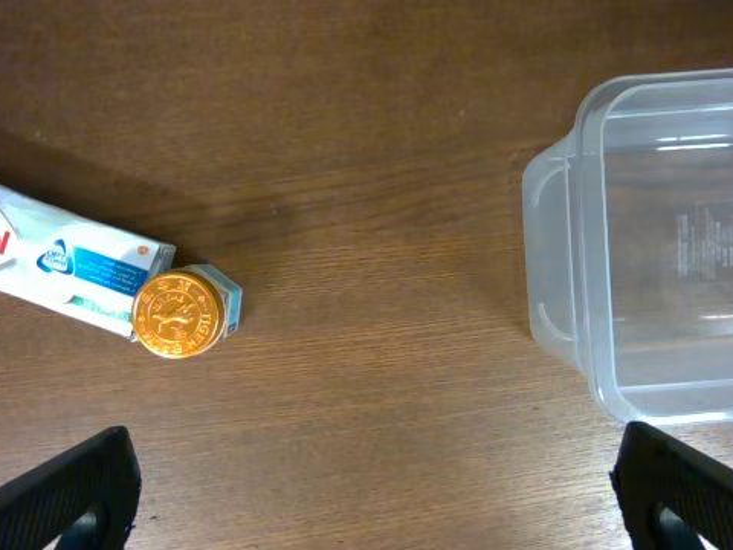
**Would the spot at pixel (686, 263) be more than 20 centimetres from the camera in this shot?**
Yes.

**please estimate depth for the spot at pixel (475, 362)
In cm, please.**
28.0 centimetres.

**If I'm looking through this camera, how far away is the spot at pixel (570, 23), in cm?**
27.5 centimetres.

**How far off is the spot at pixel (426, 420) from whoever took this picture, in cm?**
28.0 centimetres.

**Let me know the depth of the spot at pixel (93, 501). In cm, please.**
8.2 centimetres.

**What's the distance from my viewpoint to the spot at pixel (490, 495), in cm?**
28.4 centimetres.

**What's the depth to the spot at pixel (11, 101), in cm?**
26.7 centimetres.

